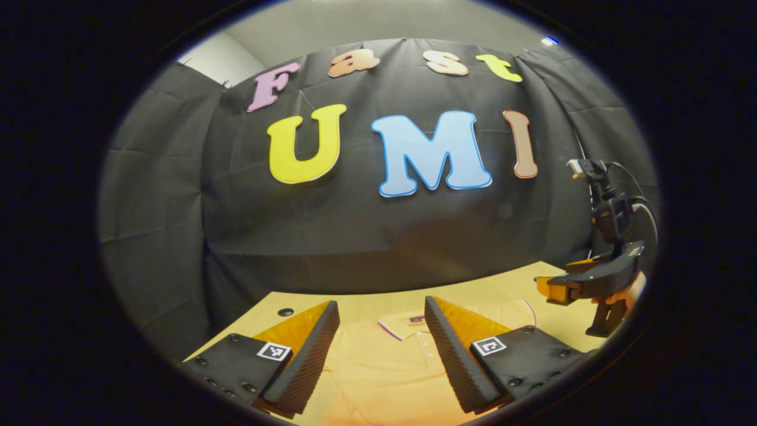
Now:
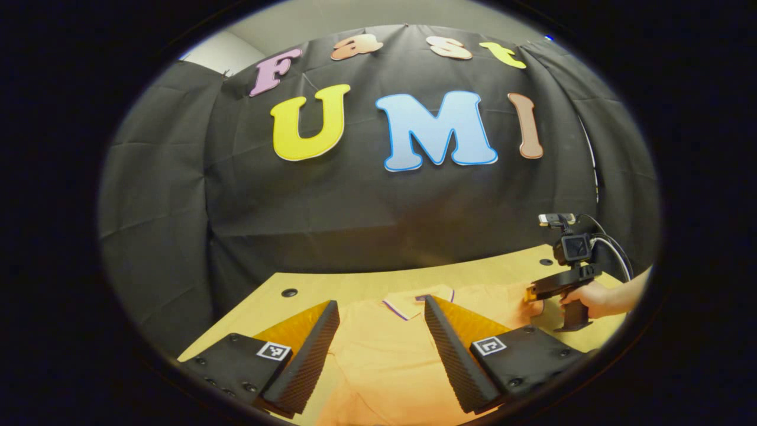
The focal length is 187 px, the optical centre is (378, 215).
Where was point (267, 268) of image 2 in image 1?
[262, 288]
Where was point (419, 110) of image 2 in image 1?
[414, 132]
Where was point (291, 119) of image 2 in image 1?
[288, 140]
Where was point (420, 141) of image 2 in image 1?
[415, 165]
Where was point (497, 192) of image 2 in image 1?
[491, 214]
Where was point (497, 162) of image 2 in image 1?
[491, 185]
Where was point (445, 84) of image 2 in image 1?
[441, 104]
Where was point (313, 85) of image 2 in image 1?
[310, 104]
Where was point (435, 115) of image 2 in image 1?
[430, 137]
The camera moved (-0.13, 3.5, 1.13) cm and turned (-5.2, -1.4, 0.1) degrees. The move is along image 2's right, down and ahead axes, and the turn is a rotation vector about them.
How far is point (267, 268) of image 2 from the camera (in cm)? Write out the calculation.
Same point in image 1: (262, 288)
Lens distortion: too large to triangulate
Depth by eye ≈ 70.7 cm
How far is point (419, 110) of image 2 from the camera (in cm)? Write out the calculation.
Same point in image 1: (414, 132)
Lens distortion: too large to triangulate
Depth by eye ≈ 55.3 cm
